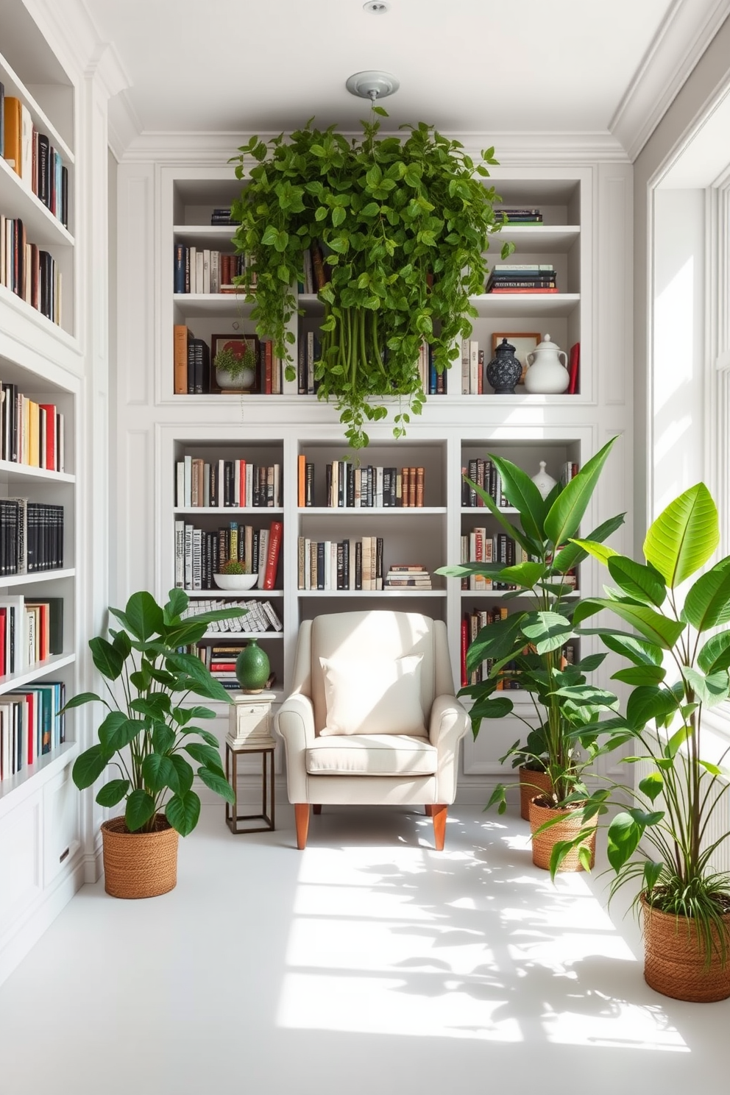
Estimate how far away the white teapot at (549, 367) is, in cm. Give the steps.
Opposite edges: (546, 334), (546, 394)
True span ≈ 27.3 cm
Apparent span = 394 - 334 = 60 px
Focal length ≈ 880 px
Depth = focal length × true span / apparent span = 880 × 27.3 / 60 = 400.4 cm
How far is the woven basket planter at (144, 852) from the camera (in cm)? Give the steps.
Opposite edges: (158, 813), (157, 896)
True span ≈ 27.5 cm
Apparent span = √((158 - 157)² + (896 - 813)²) = 83 px
Depth = focal length × true span / apparent span = 880 × 27.5 / 83 = 291.6 cm
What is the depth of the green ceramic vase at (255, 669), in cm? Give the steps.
Opposite edges: (252, 639), (252, 692)
True span ≈ 21.8 cm
Apparent span = 692 - 639 = 53 px
Depth = focal length × true span / apparent span = 880 × 21.8 / 53 = 362.0 cm
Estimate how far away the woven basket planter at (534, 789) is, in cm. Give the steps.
Opposite edges: (526, 768), (528, 820)
True span ≈ 21.6 cm
Apparent span = √((528 - 526)² + (820 - 768)²) = 52 px
Depth = focal length × true span / apparent span = 880 × 21.6 / 52 = 365.5 cm
